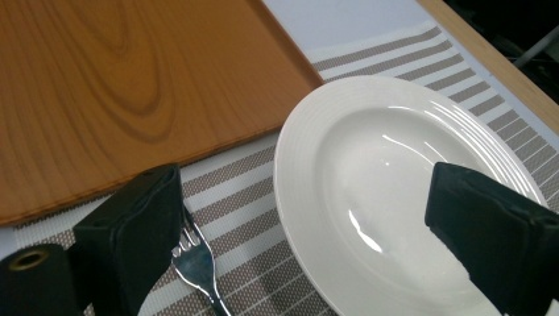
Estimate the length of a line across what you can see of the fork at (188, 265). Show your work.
Actual size ≈ 2.2 cm
Edge pixels: (176, 270), (212, 258)
Size in the image = sqrt((212 - 176)^2 + (270 - 258)^2) = 38 px
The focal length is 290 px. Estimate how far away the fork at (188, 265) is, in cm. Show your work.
Distance from the camera = focal length * actual size / size in the image = 290 * 2.2 / 38 = 16.8 cm
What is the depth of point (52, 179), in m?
0.18
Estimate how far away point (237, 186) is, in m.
0.21
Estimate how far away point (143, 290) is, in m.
0.07
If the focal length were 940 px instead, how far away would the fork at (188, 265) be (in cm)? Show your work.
Distance from the camera = focal length * actual size / size in the image = 940 * 2.2 / 38 = 54.4 cm
